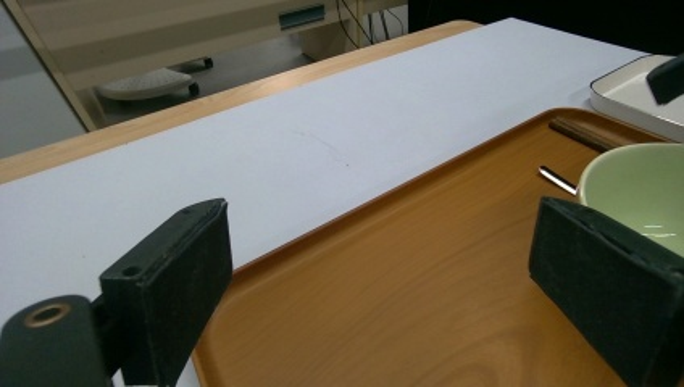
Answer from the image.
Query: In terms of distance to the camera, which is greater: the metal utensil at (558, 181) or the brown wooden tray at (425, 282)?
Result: Looks like the metal utensil.
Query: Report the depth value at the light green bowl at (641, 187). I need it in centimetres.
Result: It's 20.3 cm away.
